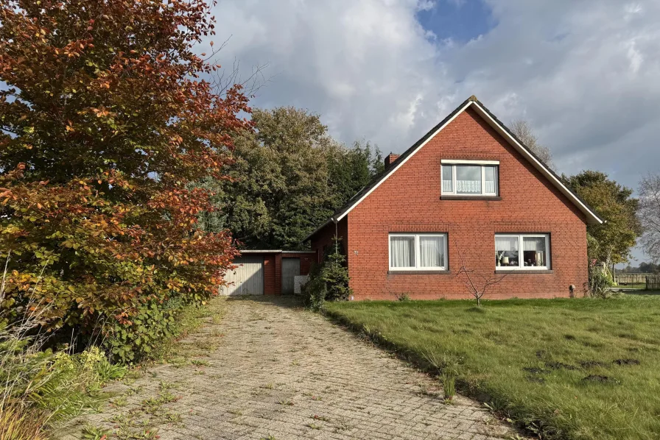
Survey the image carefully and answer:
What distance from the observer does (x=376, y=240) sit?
16.1 m

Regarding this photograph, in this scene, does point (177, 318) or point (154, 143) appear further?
point (177, 318)

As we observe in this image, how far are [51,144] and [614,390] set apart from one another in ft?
25.4

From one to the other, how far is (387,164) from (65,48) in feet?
55.1

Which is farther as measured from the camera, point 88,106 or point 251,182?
point 251,182

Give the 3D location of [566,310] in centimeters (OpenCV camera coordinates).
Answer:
(636, 244, 1245)

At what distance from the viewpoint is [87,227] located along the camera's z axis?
546cm

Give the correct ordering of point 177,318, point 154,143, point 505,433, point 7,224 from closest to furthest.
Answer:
1. point 505,433
2. point 7,224
3. point 154,143
4. point 177,318

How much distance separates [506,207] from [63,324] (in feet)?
48.6

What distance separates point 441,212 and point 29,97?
13200mm

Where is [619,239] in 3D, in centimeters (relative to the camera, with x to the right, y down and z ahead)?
(2162, 146, 3466)

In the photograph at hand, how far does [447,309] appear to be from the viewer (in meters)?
13.1

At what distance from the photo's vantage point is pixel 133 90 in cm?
602

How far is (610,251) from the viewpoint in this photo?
111 feet

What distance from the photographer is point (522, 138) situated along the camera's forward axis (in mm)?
39000

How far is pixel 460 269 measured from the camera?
1642 cm

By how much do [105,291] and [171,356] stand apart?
2.68 metres

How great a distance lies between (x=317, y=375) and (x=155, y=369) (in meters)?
2.55

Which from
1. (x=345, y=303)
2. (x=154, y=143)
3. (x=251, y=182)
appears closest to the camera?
(x=154, y=143)

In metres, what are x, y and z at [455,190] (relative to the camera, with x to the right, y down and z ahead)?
(4.58, -1.09, 16.91)

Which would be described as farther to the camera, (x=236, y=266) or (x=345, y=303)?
(x=345, y=303)

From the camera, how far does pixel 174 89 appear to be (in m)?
6.33

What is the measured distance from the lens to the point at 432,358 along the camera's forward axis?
6.99 meters
